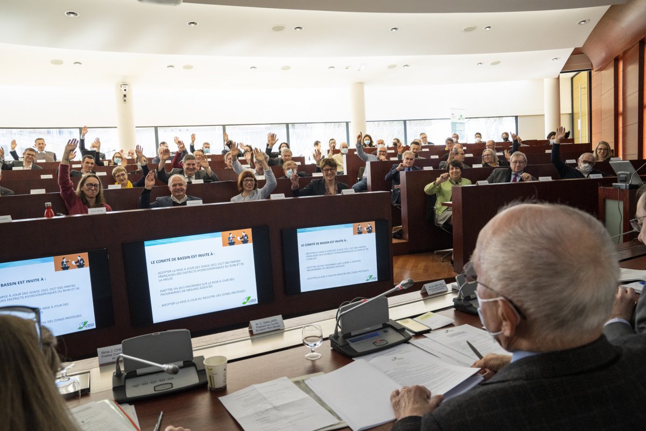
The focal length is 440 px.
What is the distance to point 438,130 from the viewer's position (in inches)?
592

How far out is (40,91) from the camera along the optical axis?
11.6m

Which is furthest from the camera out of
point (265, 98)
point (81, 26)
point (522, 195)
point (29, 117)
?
point (265, 98)

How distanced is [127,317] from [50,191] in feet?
12.7

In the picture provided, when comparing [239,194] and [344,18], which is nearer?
[239,194]

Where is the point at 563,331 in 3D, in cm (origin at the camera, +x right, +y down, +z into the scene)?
(46, 22, 84)

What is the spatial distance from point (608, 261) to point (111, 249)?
214cm

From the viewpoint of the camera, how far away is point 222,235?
2.38 metres

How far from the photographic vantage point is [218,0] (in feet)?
19.3

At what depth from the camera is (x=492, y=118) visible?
15.1m

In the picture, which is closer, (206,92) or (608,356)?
(608,356)

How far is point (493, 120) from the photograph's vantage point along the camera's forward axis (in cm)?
1515

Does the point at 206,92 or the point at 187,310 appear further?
the point at 206,92

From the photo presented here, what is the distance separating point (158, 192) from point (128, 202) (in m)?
0.36

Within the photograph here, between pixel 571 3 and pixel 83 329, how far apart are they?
786 centimetres

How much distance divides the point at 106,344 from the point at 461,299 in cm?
173

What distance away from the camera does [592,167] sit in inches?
219

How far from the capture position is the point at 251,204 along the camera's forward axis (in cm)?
256

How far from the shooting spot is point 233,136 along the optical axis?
45.8 ft

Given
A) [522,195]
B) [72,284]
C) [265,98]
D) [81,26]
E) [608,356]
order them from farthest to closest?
1. [265,98]
2. [81,26]
3. [522,195]
4. [72,284]
5. [608,356]

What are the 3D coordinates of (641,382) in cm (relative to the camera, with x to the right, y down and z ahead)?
(63, 33, 87)

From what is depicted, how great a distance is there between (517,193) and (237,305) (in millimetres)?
3145

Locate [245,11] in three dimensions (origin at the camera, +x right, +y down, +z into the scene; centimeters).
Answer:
(-119, -314, 676)
